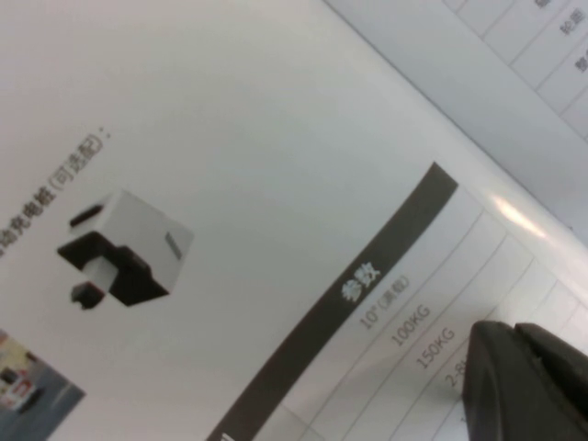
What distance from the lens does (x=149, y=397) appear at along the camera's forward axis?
4.46 inches

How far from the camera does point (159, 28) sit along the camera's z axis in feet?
0.39

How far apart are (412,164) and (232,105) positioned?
43 millimetres

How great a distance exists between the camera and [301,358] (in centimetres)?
11.9

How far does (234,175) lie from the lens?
118 mm

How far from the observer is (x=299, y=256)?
120 millimetres

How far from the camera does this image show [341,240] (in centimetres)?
12.2

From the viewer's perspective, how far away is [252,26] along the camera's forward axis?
122 mm

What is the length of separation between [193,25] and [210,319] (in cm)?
6.3

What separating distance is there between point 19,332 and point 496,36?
124 millimetres

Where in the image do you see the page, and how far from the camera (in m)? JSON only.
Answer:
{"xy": [276, 138], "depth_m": 0.121}

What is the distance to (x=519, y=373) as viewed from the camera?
8.9 cm

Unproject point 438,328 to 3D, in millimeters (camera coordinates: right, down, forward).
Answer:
(33, 23, 126)

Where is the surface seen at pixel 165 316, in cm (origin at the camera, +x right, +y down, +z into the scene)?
(-2.6, 1.8, 11.4)

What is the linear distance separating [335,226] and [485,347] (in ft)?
0.13
